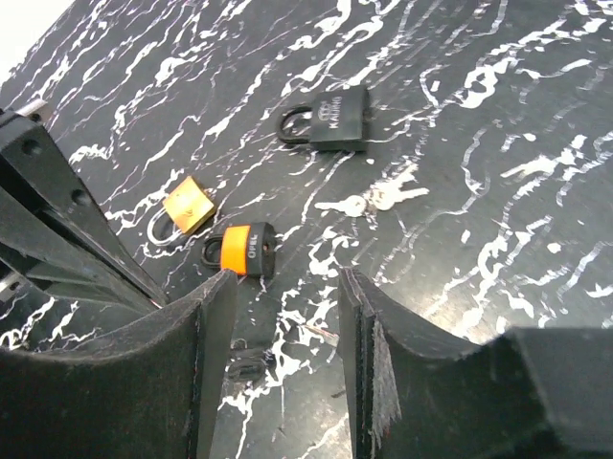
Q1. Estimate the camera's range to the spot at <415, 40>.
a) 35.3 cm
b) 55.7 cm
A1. a

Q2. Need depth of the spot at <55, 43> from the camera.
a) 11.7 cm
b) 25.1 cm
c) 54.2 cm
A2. c

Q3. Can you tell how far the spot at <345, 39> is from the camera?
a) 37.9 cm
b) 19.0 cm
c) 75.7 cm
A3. a

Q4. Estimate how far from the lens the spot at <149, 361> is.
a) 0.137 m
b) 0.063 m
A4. b

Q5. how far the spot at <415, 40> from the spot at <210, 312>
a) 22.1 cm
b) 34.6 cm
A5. b

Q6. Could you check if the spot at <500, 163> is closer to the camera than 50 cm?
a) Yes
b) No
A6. a

